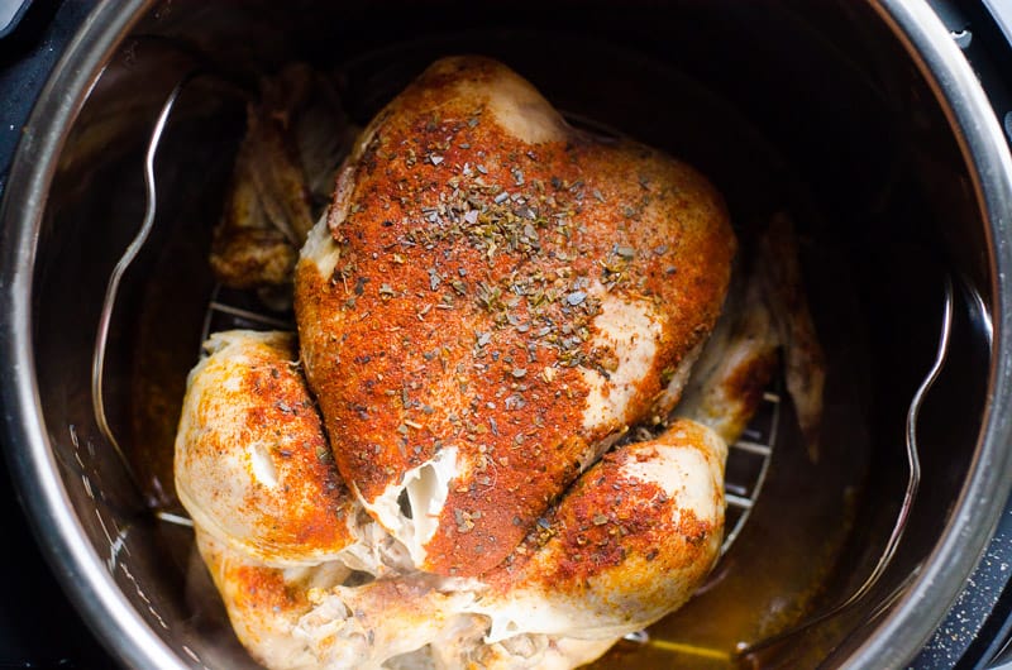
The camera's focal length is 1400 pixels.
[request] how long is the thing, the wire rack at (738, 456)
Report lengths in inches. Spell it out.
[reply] seven inches
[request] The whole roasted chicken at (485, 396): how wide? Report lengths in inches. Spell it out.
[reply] seven inches
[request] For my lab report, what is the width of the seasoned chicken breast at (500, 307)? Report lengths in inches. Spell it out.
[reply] five inches
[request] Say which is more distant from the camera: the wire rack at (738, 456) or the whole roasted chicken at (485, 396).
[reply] the wire rack
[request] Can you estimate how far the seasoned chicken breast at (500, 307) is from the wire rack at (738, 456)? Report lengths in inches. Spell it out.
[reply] five inches
